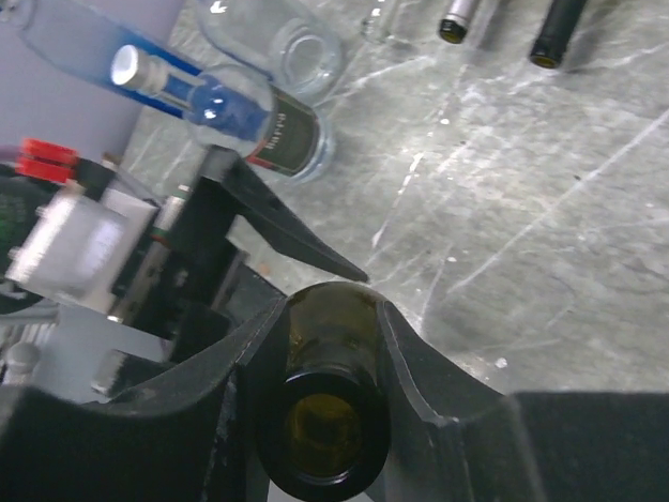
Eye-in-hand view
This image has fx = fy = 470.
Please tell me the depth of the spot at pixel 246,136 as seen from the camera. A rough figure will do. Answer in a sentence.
In this image, the depth of the spot at pixel 246,136 is roughly 46cm.
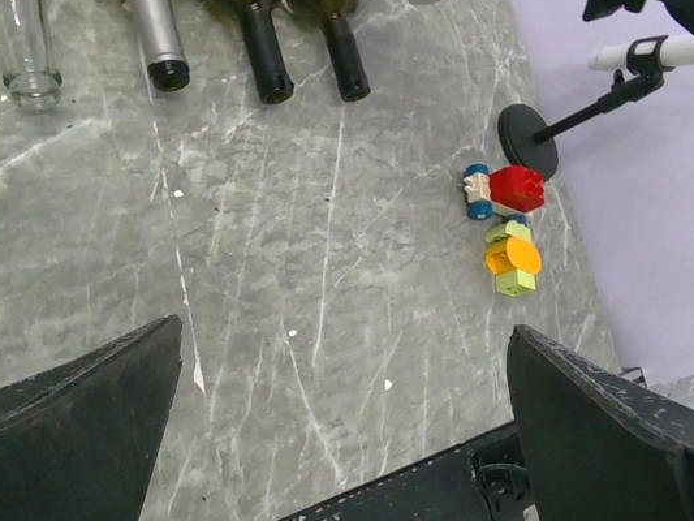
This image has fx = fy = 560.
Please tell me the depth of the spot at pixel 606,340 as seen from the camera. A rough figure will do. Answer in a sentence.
In this image, the depth of the spot at pixel 606,340 is roughly 76cm.
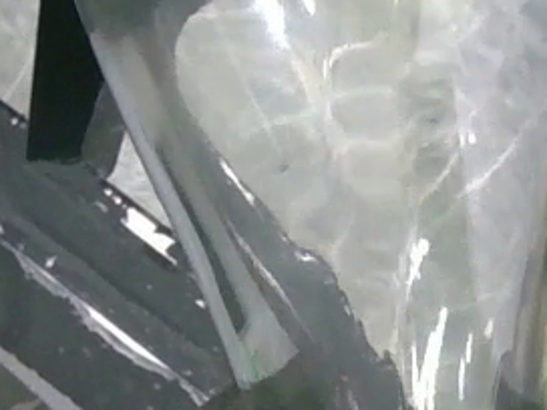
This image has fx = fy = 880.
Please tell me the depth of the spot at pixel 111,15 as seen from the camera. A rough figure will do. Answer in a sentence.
In this image, the depth of the spot at pixel 111,15 is roughly 16cm.
